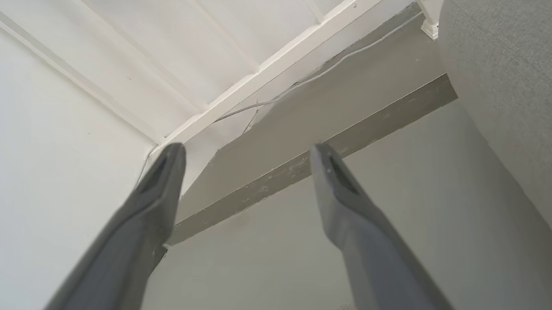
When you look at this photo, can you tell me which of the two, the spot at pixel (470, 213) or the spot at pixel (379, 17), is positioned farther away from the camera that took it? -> The spot at pixel (379, 17).
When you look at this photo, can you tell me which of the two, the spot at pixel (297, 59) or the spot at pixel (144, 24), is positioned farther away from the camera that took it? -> The spot at pixel (144, 24).
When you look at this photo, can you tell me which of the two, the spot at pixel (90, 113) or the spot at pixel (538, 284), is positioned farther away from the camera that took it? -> The spot at pixel (90, 113).
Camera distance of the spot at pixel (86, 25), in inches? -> 30.5 inches.
